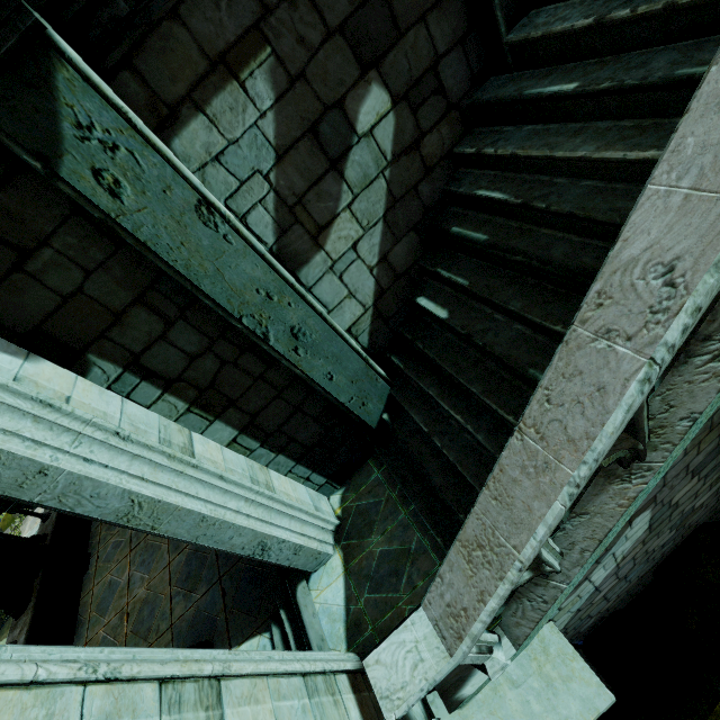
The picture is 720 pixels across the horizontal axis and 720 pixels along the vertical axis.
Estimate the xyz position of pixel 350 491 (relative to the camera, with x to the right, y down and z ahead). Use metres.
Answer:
(-0.13, 1.72, 4.73)

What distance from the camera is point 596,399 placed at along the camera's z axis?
1.52m

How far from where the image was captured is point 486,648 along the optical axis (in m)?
2.96

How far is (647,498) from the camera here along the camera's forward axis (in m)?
3.34

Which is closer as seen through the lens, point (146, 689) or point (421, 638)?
point (146, 689)

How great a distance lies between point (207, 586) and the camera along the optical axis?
643 centimetres

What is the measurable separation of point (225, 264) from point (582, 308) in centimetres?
249

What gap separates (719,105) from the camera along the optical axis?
121 cm

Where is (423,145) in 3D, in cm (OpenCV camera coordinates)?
(60, -202, 339)

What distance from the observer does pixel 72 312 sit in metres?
2.78

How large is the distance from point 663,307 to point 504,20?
9.85 ft

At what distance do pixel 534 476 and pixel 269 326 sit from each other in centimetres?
245

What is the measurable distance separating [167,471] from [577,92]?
13.7 feet

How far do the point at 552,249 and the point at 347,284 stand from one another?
1.88 meters

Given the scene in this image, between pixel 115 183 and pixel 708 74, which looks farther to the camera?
pixel 115 183

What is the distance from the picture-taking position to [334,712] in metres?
2.31

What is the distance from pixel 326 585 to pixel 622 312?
4190mm

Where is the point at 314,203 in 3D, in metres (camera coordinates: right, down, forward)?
(-0.40, -1.39, 3.19)

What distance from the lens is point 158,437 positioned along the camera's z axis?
3.01 m

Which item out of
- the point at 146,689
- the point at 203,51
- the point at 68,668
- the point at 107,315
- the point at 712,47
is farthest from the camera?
the point at 107,315

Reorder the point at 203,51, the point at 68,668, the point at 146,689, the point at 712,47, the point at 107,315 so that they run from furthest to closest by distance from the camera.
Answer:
the point at 107,315 → the point at 203,51 → the point at 712,47 → the point at 146,689 → the point at 68,668

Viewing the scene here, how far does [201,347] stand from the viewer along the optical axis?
3.37 meters

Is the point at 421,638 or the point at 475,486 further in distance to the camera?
the point at 475,486
